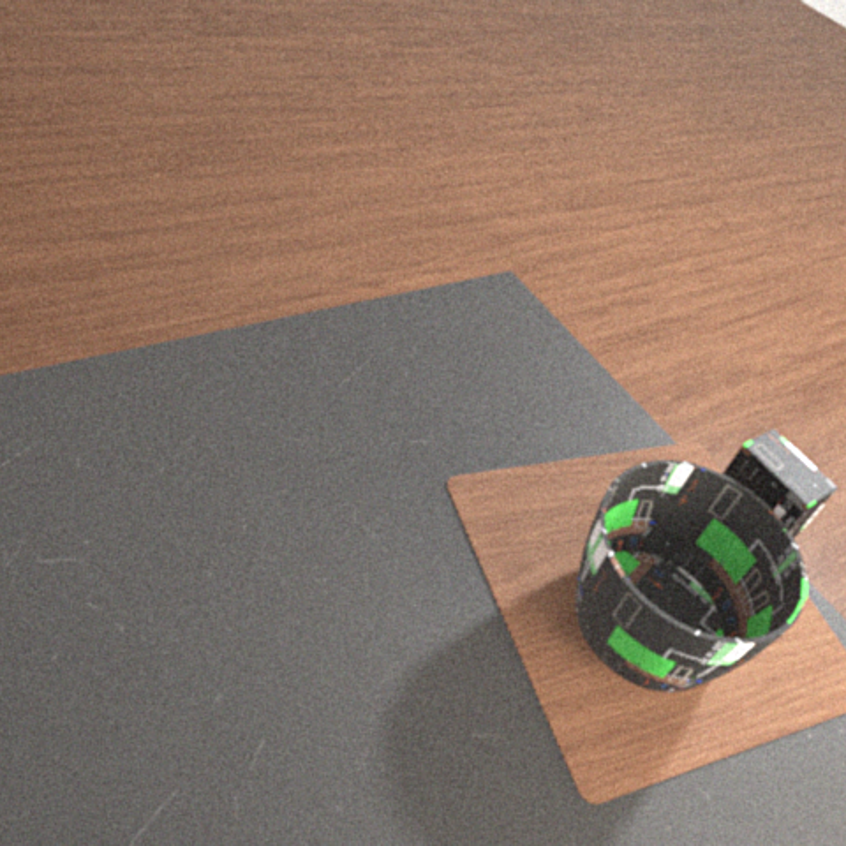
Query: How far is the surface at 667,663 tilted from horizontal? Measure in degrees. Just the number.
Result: 82
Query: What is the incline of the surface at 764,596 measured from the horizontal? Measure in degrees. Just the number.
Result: 82
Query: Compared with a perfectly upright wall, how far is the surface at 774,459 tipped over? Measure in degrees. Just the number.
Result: 89
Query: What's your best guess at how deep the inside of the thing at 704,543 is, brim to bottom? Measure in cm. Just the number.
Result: 10
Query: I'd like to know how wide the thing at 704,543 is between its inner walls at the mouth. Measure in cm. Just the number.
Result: 15
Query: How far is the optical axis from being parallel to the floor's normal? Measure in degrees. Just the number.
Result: 45
